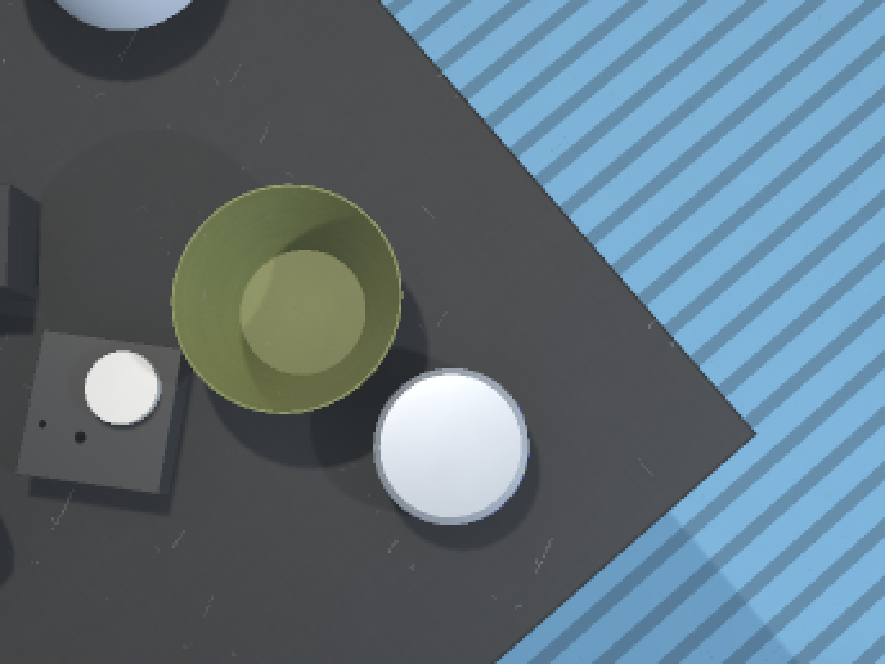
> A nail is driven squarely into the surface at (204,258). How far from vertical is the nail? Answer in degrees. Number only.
68
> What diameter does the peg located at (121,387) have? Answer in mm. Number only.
40
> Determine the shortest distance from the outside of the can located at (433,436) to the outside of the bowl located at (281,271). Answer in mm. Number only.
23
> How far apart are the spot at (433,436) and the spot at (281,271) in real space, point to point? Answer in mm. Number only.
136
